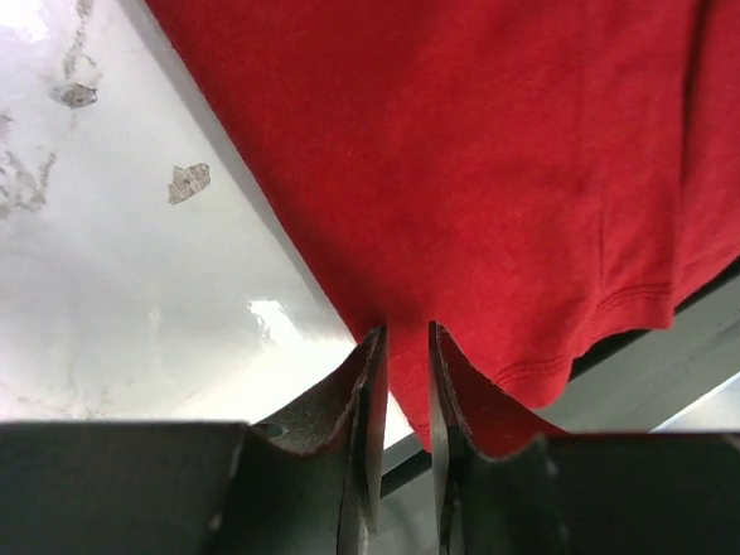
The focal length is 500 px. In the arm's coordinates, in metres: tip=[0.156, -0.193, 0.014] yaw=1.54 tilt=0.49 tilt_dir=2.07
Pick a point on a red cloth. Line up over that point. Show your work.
Red cloth: pixel (522, 158)
Spot straight below the gripper: (393, 319)
Gap right in the image ~ 0.039 m
Gap up in the image ~ 0.047 m
Image right, in the arm's axes = (cos(yaw), sin(yaw)) = (cos(1.54), sin(1.54)) = (0.031, 1.000)
Image up, in the arm's axes = (-sin(yaw), cos(yaw)) = (-1.000, 0.031)
Move = gap right * image right + gap up * image up = 0.039 * (0.031, 1.000) + 0.047 * (-1.000, 0.031) = (-0.046, 0.040) m
New position = tip + move = (0.156, -0.193) + (-0.046, 0.040) = (0.110, -0.153) m
Length of the move = sqrt((-0.046)**2 + 0.040**2) = 0.061 m
Lined up already (within 0.02 m)? 0.061 >= 0.02, so no
